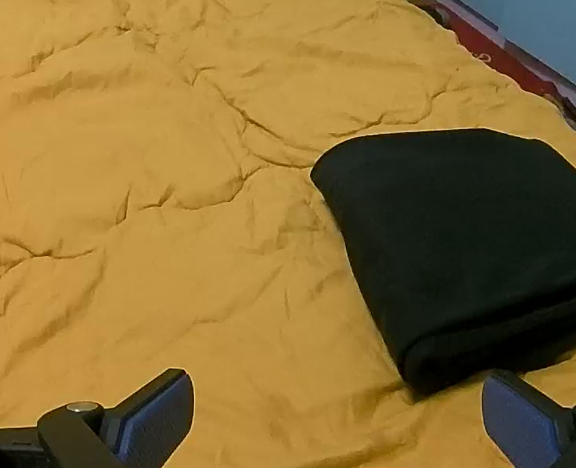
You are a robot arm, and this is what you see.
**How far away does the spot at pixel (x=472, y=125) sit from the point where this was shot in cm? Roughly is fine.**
about 52 cm

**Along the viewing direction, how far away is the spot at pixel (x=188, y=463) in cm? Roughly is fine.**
about 28 cm

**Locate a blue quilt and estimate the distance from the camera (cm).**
no blue quilt in this image

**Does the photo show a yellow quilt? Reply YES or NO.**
YES

